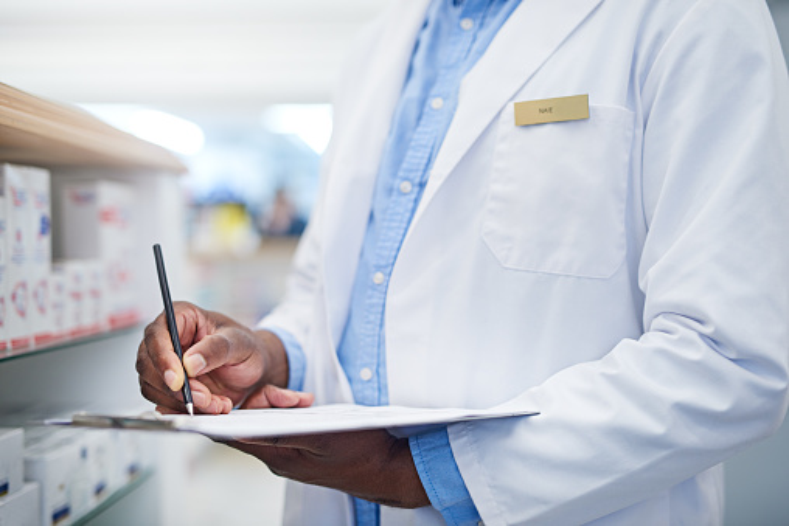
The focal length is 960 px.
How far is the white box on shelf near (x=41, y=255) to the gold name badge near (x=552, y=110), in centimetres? 45.8 cm.
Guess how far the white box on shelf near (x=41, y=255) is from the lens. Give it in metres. 0.847 m.
